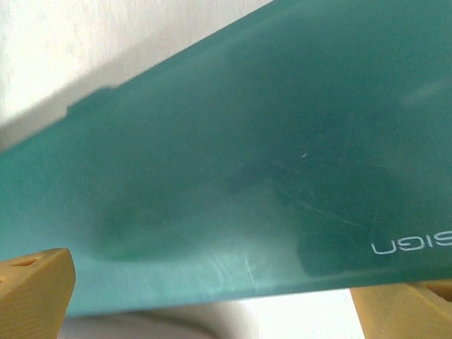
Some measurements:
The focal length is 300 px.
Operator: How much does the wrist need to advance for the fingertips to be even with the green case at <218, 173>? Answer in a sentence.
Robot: The gripper's remaining advance to be level with the green case at <218, 173> is 6 mm.
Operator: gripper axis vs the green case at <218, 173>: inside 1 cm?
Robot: no
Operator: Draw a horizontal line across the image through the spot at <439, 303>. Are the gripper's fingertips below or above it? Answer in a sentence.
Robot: In the image, the gripper's fingertips are above the spot at <439, 303>.
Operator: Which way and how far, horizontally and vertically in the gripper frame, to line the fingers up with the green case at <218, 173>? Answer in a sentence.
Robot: Aligning the claw with the green case at <218, 173> in the gripper's own frame takes 2 mm to the right and 29 mm up.
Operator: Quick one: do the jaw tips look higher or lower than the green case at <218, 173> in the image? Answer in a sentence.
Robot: In the image, the jaw tips appear lower than the green case at <218, 173>.
